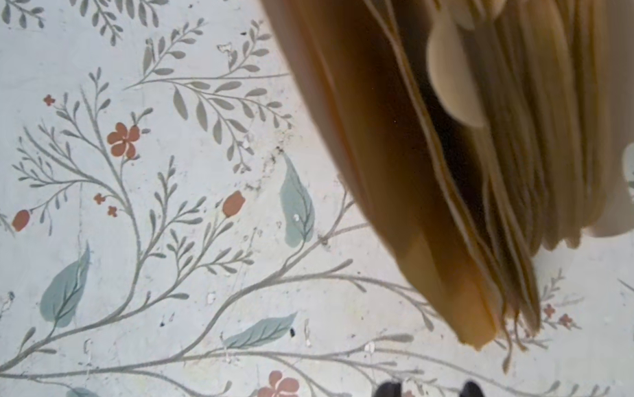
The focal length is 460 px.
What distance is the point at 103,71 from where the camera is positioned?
0.196m

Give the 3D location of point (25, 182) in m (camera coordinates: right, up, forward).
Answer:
(-0.108, 0.008, 0.212)

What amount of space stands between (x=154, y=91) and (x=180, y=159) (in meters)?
0.026

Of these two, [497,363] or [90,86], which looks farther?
[90,86]

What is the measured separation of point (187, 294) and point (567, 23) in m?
0.167

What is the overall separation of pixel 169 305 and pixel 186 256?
0.019 meters

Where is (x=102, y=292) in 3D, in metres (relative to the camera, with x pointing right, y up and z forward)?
(-0.078, -0.032, 0.208)

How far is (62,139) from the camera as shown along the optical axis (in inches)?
8.06

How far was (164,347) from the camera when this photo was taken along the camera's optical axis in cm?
20.3

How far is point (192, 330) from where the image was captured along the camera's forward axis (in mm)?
199

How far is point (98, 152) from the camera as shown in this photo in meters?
0.201

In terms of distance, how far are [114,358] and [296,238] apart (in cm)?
8.5

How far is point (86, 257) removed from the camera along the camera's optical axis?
20.8cm

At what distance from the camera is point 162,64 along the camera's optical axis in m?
0.189

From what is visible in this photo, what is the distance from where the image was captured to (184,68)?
7.34 inches

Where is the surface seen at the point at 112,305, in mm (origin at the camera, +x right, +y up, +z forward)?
(-74, -37, 207)

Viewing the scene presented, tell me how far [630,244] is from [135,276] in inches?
7.28

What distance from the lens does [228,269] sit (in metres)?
0.191

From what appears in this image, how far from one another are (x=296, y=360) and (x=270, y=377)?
0.47 inches

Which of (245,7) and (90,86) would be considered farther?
(90,86)

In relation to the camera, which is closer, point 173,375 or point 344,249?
point 344,249
